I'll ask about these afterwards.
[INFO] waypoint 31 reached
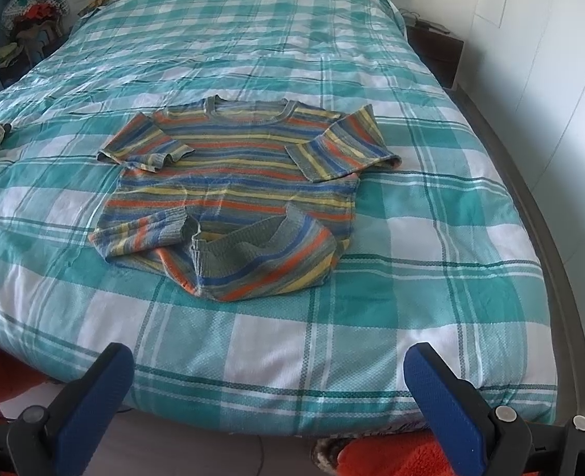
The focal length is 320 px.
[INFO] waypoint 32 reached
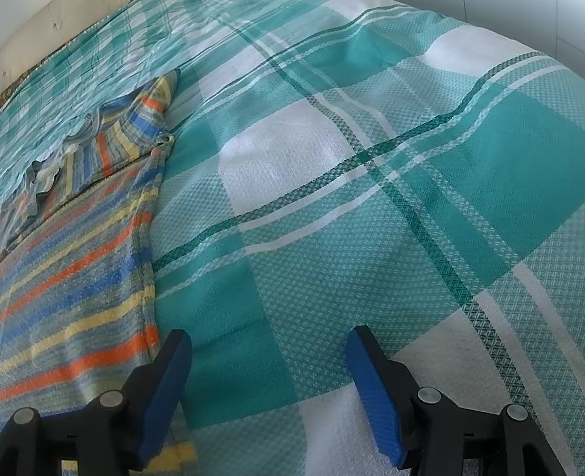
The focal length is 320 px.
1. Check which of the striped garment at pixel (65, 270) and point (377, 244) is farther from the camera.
striped garment at pixel (65, 270)
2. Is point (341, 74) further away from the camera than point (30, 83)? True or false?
False
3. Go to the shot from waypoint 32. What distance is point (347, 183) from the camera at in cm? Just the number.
14.6
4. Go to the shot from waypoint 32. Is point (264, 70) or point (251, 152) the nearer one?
point (251, 152)
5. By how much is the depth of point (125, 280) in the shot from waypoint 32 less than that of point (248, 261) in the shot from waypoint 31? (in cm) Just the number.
16.5
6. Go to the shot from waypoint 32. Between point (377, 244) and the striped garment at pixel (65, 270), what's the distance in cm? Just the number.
20.6
